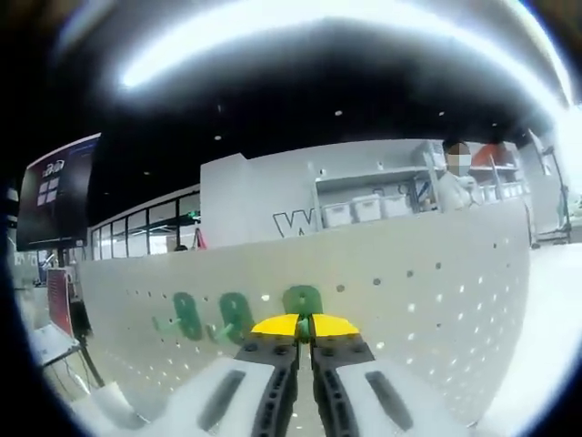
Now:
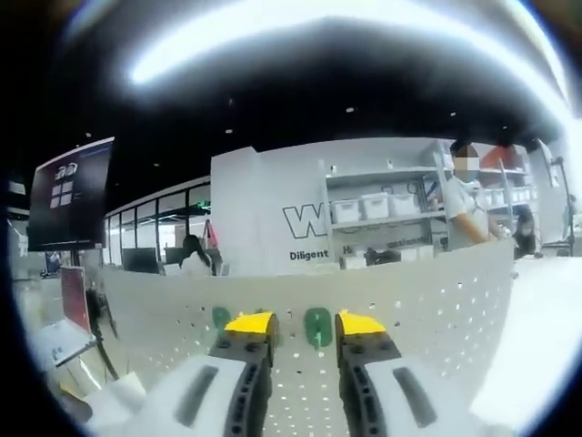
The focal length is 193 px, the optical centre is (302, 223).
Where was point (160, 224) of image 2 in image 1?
[151, 235]
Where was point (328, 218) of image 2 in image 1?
[319, 224]
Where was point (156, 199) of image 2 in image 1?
[147, 209]
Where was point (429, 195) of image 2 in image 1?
[421, 195]
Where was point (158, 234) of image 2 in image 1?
[149, 245]
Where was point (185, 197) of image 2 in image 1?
[176, 206]
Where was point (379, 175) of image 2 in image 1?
[370, 177]
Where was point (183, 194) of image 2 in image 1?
[173, 203]
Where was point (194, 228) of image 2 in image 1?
[184, 238]
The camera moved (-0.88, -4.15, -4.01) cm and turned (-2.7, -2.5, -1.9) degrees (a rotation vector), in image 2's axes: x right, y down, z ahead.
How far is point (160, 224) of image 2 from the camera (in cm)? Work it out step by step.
Same point in image 1: (151, 235)
Lens distortion: too large to triangulate
Depth ≈ 376.8 cm
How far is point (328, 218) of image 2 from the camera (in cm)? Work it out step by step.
Same point in image 1: (319, 224)
Lens distortion: small
Corrected for the turn = (319, 224) rotated by (2.7, 2.5, 1.9) degrees = (328, 216)
Shift in y = 216 - 218 = -2 px, too small to triangulate
Depth ≈ 199.9 cm
